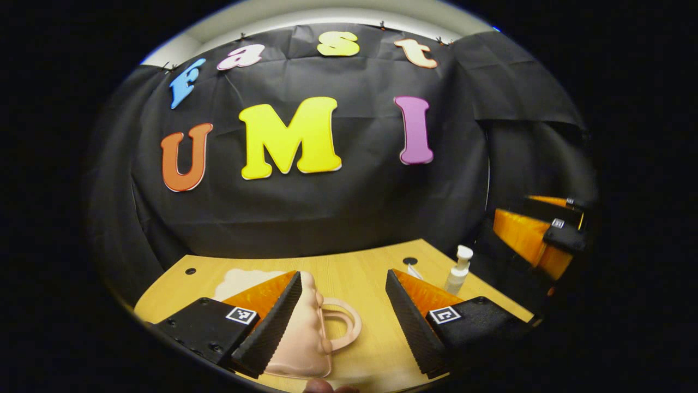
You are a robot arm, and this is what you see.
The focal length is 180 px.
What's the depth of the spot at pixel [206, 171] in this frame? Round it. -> Close to 46cm.
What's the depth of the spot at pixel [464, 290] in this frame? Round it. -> Close to 33cm.
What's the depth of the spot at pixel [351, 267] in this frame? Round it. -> Close to 54cm.
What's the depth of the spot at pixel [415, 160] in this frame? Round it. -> Close to 56cm.
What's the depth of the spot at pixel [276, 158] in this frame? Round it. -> Close to 50cm.
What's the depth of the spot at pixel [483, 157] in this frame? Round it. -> Close to 60cm.
